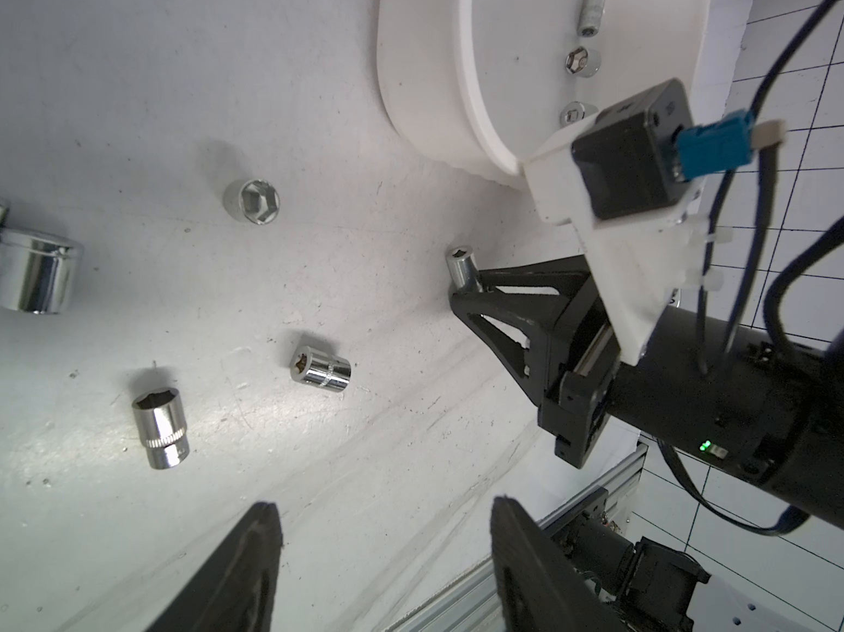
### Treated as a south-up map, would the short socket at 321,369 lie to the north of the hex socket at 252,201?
yes

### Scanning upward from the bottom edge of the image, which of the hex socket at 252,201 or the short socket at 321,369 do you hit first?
the short socket

